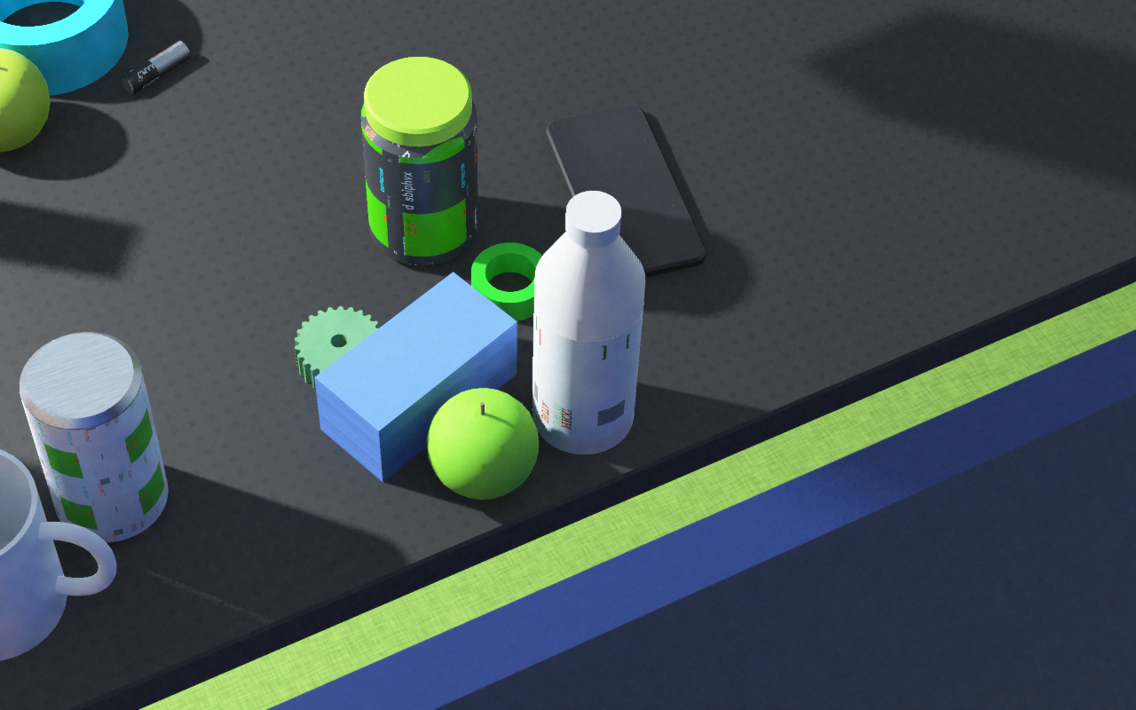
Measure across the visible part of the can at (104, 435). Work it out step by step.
Real span ~ 6.5 cm
Edges: (37, 452), (153, 423)
Span in the image = sqrt((153 - 37)**2 + (452 - 423)**2) = 120 px
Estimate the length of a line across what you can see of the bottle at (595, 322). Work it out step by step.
Real span ~ 6.0 cm
Edges: (534, 321), (641, 323)
Span in the image = sqrt((641 - 534)**2 + (323 - 321)**2) = 107 px
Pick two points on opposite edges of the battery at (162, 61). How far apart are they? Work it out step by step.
Real span ~ 5.2 cm
Edges: (124, 87), (186, 47)
Span in the image = sqrt((186 - 124)**2 + (87 - 47)**2) = 74 px
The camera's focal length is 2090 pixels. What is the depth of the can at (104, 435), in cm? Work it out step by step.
Distance from the camera = focal length * real span / span in the image = 2090 * 6.5 / 120 = 113.2 cm
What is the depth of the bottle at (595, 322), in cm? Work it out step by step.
Distance from the camera = focal length * real span / span in the image = 2090 * 6.0 / 107 = 117.2 cm
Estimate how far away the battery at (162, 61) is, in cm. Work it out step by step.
Distance from the camera = focal length * real span / span in the image = 2090 * 5.2 / 74 = 146.9 cm
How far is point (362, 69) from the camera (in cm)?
145.5
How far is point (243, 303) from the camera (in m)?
1.33
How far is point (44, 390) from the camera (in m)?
1.13
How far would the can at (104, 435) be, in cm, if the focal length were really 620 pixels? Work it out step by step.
Distance from the camera = focal length * real span / span in the image = 620 * 6.5 / 120 = 33.6 cm
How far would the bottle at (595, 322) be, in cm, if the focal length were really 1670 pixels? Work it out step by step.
Distance from the camera = focal length * real span / span in the image = 1670 * 6.0 / 107 = 93.6 cm
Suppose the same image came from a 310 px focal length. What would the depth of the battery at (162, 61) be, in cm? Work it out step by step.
Distance from the camera = focal length * real span / span in the image = 310 * 5.2 / 74 = 21.8 cm
